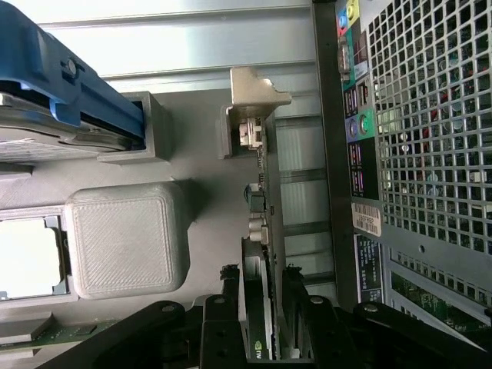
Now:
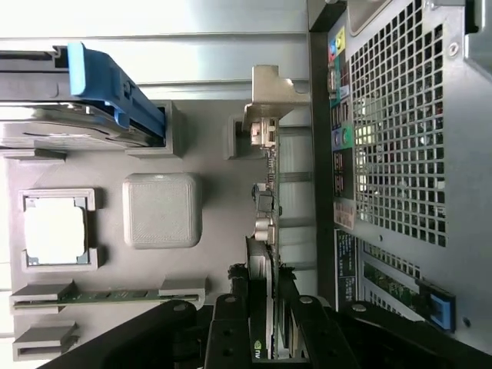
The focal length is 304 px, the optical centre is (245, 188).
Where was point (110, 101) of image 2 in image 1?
[29, 84]
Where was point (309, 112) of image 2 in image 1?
[318, 98]
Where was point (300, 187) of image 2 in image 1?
[311, 187]
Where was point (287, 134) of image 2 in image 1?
[292, 126]
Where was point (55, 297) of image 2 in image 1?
[29, 338]
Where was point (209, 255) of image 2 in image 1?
[209, 274]
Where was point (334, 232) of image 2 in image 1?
[354, 238]
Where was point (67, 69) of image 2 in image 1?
out of view
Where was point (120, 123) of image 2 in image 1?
[61, 118]
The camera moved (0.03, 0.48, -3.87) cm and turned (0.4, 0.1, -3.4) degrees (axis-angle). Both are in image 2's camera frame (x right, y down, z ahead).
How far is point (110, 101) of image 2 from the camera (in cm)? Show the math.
Same point in image 1: (29, 84)
Lens distortion: small
Corrected for the turn = (29, 84) rotated by (-0.4, -0.1, 3.4) degrees = (35, 74)
Shift in x = 35 - 110 = -75 px
Pixels from centre = 35 - 245 = -210 px
Depth = (focal length * move right - pixels from centre * move ahead) / shift = (304 * 0.03 - (-210) * (-3.87)) / (-75) = (9.12 - 812.7) / (-75) = -803.58 / (-75) = 10.7 cm
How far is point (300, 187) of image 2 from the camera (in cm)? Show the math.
Same point in image 1: (311, 187)
Lens distortion: small
Corrected for the turn = (311, 187) rotated by (-0.4, -0.1, 3.4) degrees = (310, 193)
Shift in x = 310 - 300 = 10 px
Pixels from centre = 310 - 245 = 65 px
Depth = (focal length * move right - pixels from centre * move ahead) / shift = (304 * 0.03 - 65 * (-3.87)) / 10 = (9.12 - (-251.55)) / 10 = 260.67 / 10 = 26.1 cm
